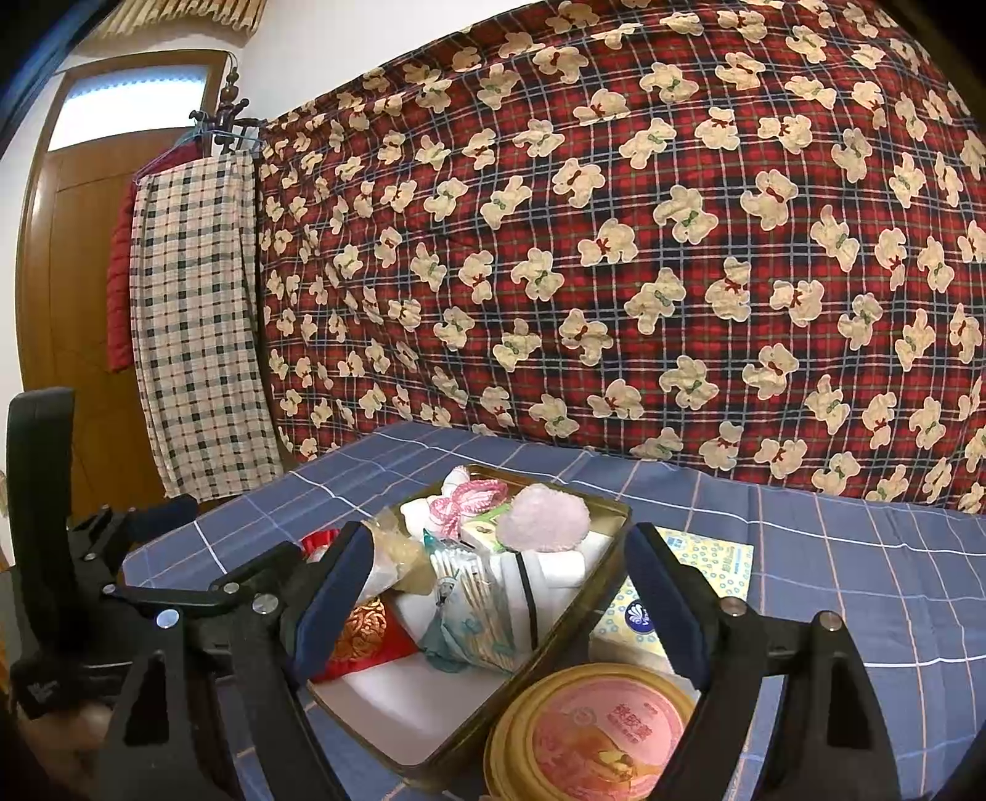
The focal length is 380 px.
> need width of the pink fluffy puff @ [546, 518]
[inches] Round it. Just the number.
3
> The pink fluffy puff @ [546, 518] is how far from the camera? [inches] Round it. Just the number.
11
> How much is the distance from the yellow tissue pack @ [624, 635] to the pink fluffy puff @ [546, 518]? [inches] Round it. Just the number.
4
